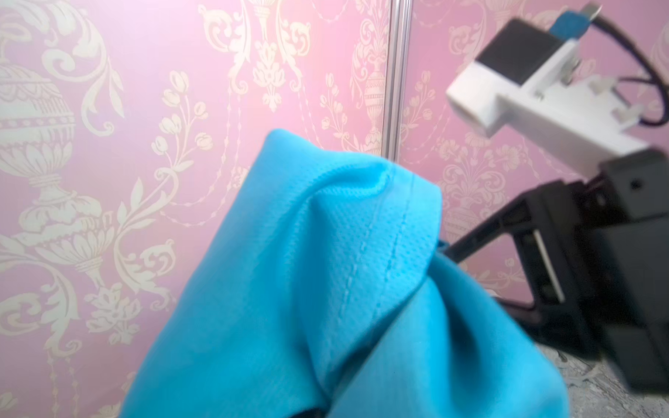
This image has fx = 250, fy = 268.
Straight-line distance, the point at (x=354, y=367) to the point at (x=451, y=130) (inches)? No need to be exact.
It comes to 23 inches.
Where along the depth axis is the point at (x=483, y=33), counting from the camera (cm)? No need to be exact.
Approximately 46 centimeters.
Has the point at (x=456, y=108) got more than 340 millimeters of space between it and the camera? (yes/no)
no
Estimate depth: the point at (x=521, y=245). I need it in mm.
It's about 113 millimeters away.
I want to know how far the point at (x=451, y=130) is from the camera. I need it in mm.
About 547 millimeters.
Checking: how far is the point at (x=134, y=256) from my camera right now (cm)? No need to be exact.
It's roughly 34 centimeters from the lens.
